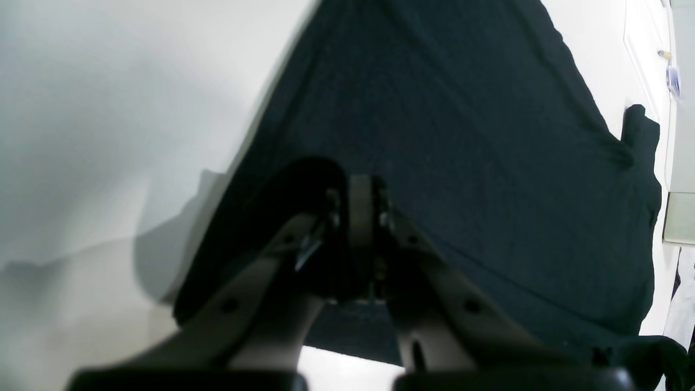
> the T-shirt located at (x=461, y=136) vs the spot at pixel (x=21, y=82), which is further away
It's the T-shirt located at (x=461, y=136).
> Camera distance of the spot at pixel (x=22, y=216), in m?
0.108 meters from the camera.
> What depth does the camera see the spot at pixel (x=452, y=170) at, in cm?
That's 24.2 centimeters.
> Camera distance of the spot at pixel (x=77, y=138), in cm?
11.5 centimeters or so.
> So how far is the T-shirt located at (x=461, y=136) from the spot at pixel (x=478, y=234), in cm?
That's roughly 8.9 centimeters.
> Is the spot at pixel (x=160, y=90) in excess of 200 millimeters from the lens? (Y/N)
N
